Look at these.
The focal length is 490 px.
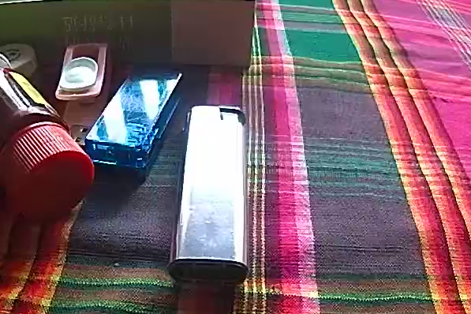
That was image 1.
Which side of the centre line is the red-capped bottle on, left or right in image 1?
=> left
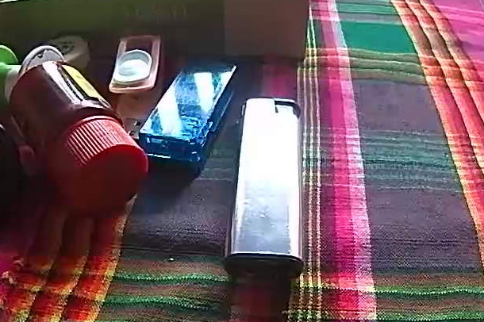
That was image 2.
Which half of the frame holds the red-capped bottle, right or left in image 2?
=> left
